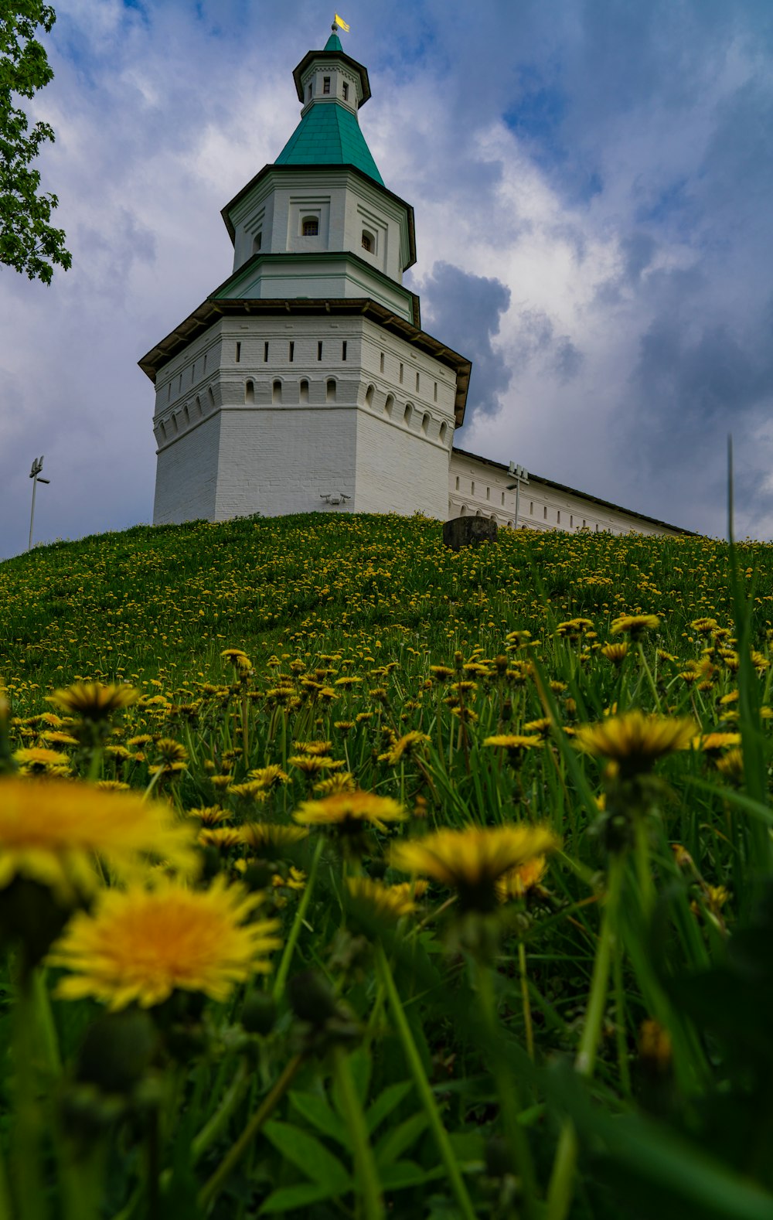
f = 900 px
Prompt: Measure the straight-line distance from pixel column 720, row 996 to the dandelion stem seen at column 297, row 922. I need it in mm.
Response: 132 mm

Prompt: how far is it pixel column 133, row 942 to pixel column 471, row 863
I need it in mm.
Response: 106 mm

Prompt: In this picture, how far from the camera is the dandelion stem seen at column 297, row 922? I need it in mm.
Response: 293 mm

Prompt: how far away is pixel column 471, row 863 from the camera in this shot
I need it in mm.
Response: 278 mm

